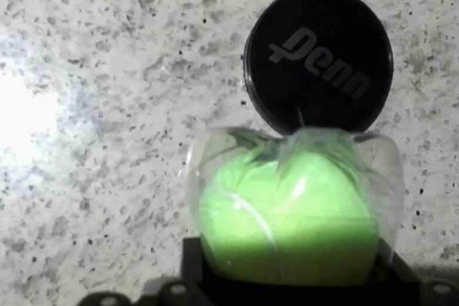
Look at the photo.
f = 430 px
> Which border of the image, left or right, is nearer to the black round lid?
right
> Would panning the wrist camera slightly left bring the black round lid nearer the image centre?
no
